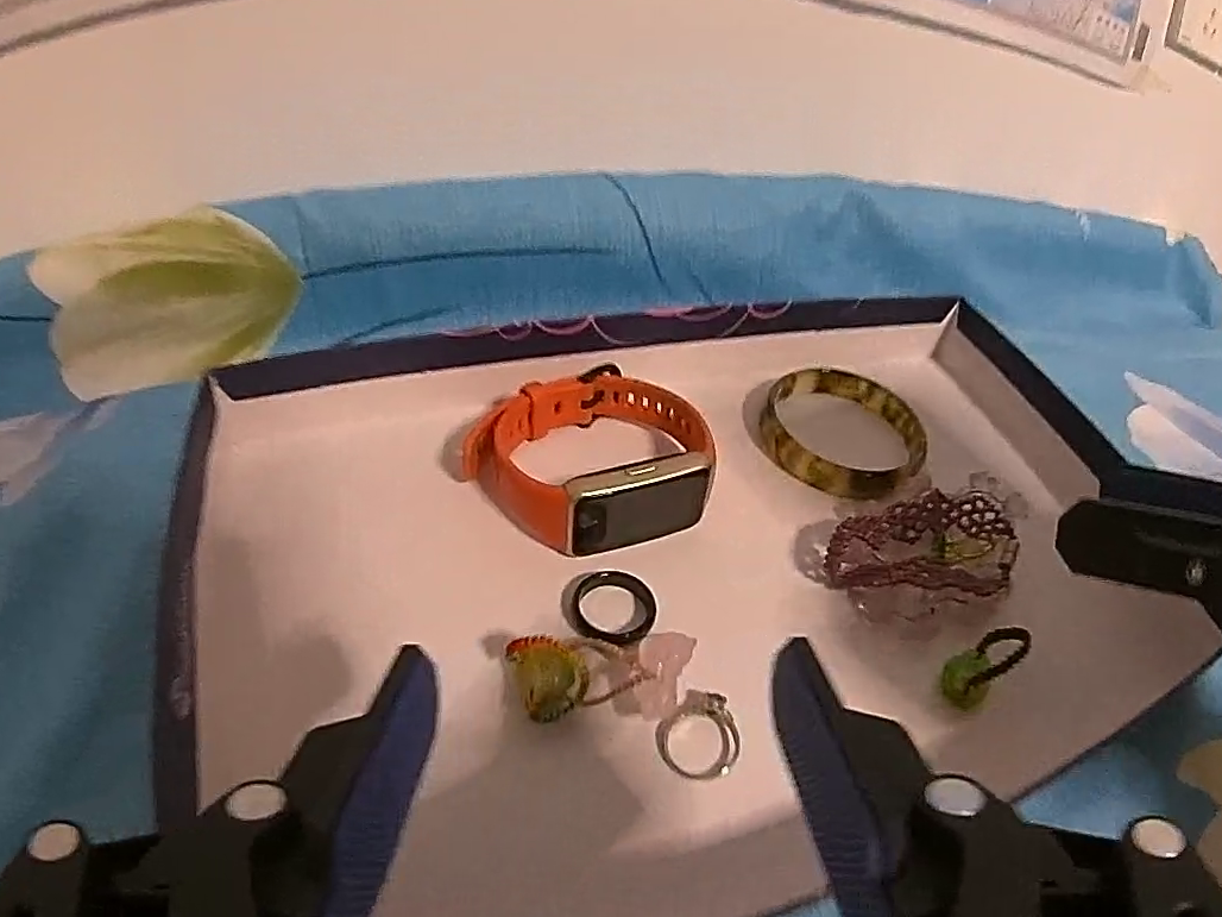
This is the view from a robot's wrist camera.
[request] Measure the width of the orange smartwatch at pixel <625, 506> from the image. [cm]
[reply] 7.1 centimetres
